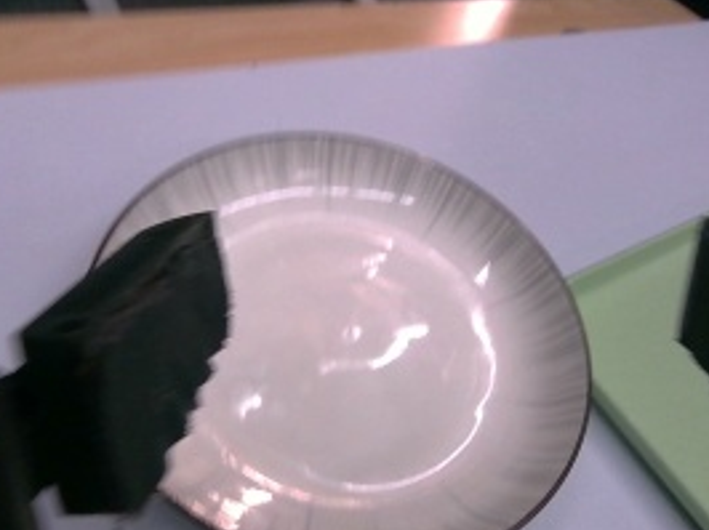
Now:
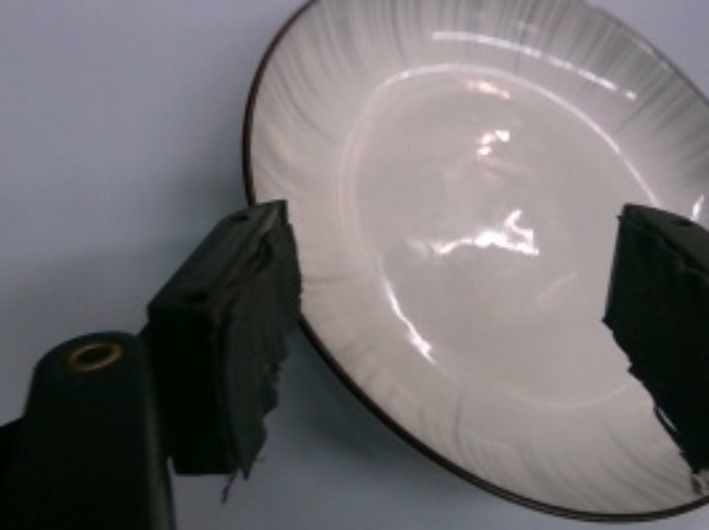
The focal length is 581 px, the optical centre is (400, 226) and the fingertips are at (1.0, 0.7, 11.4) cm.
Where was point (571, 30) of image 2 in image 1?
[366, 167]
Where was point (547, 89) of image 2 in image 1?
[360, 216]
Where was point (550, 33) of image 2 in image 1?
[349, 174]
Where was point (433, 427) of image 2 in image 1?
out of view
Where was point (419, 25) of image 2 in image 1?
[236, 196]
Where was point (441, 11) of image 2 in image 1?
[252, 181]
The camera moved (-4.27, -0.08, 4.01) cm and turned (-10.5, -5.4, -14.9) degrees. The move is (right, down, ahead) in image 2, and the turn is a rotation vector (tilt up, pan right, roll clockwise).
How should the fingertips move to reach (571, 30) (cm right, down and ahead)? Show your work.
Same point in image 1: (366, 167)
Lens distortion: small
Corrected for the turn = (366, 167) rotated by (10.5, 5.4, 14.9) degrees = (451, 57)
Disparity in x = 451 - 571 = -120 px
Pixels from centre = 451 - 400 = 51 px
Depth = (focal length · move right - pixels from centre · move ahead) / disparity = (581 · (-4.27) - 51 · 4.01) / (-120) = (-2480.87 - 204.51) / (-120) = -2685.38 / (-120) = 22.4 cm
Right of the camera = (x - centre x) · depth / focal length = (571 - 400) · 22.4 / 581 = 6.6 cm
Down from the camera = (y - centre y) · depth / focal length = (30 - 226) · 22.4 / 581 = -7.6 cm
Offset = (right, down, depth) - fingertips = (6.6, -7.6, 22.4) - (1.0, 0.7, 11.4) = (5.6, -8.3, 11.0) cm
Would the fingertips close on that exact spot? no
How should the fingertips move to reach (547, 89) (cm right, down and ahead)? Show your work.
Same point in image 1: (360, 216)
Lens distortion: small
Corrected for the turn = (360, 216) rotated by (10.5, 5.4, 14.9) degrees = (432, 106)
Disparity in x = 432 - 547 = -115 px
Pixels from centre = 432 - 400 = 32 px
Depth = (focal length · move right - pixels from centre · move ahead) / disparity = (581 · (-4.27) - 32 · 4.01) / (-115) = (-2480.87 - 128.32) / (-115) = -2609.19 / (-115) = 22.7 cm
Right of the camera = (x - centre x) · depth / focal length = (547 - 400) · 22.7 / 581 = 5.7 cm
Down from the camera = (y - centre y) · depth / focal length = (89 - 226) · 22.7 / 581 = -5.4 cm
Offset = (right, down, depth) - fingertips = (5.7, -5.4, 22.7) - (1.0, 0.7, 11.4) = (4.7, -6.1, 11.3) cm
Would the fingertips close on that exact spot? no
